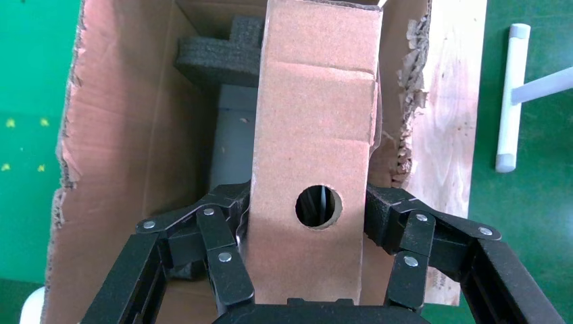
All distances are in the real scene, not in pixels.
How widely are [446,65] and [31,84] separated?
64.6 cm

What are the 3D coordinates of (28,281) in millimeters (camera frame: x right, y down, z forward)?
(-431, 193, 484)

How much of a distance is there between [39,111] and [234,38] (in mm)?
338

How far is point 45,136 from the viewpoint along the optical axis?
0.459 m

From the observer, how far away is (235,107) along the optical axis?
46.7 cm

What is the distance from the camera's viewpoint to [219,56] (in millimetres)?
387

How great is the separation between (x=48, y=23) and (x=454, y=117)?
0.643 metres

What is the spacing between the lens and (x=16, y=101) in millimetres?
457

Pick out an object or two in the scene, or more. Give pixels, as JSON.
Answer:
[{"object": "box", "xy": [315, 121]}]

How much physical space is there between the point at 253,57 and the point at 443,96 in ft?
0.981

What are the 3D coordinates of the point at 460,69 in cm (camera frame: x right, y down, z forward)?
(26.8, -14.9, 45.5)

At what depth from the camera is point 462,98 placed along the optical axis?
0.459 metres

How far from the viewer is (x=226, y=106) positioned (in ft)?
1.535

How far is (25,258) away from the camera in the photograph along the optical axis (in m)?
0.474

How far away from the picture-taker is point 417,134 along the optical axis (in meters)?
0.458
